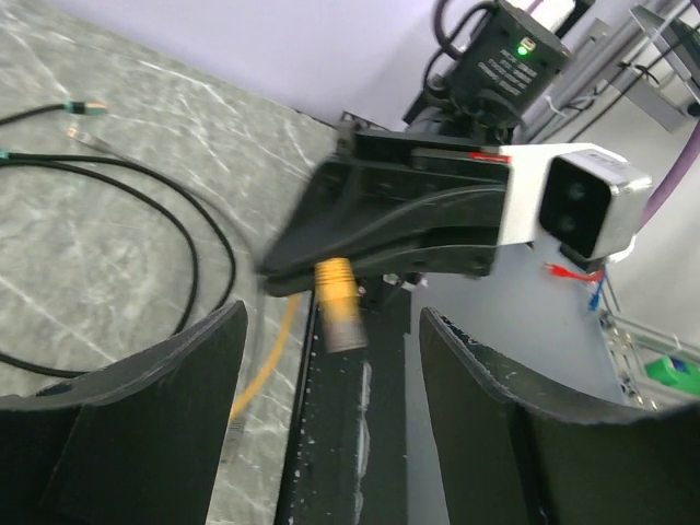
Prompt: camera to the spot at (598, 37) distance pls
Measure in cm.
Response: about 61.4 cm

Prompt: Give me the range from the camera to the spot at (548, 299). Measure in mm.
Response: about 704 mm

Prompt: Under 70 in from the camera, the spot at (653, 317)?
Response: yes

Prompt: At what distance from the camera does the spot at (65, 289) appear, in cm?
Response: about 39.5 cm

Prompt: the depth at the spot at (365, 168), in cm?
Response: about 22.8 cm

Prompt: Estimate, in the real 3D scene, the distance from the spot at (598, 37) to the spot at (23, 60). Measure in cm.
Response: about 77.3 cm

